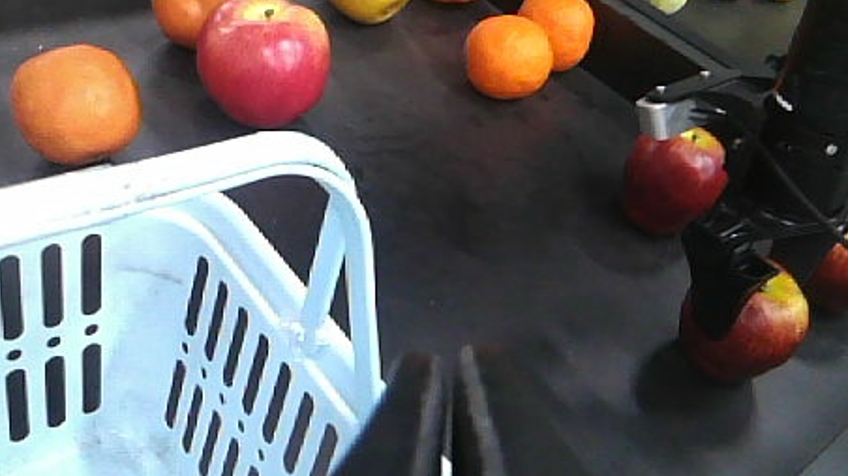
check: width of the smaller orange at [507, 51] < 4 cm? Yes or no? no
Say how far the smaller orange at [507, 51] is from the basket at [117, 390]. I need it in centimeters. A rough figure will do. My estimate is 43 cm.
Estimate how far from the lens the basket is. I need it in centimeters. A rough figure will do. I'd estimate 44 cm.
